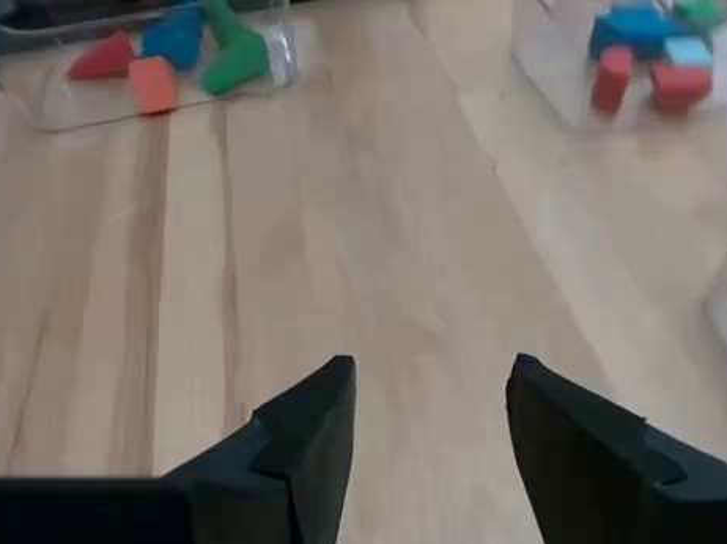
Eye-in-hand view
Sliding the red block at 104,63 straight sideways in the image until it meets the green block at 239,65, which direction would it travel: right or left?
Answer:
right
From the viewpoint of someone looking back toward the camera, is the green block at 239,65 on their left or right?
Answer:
right
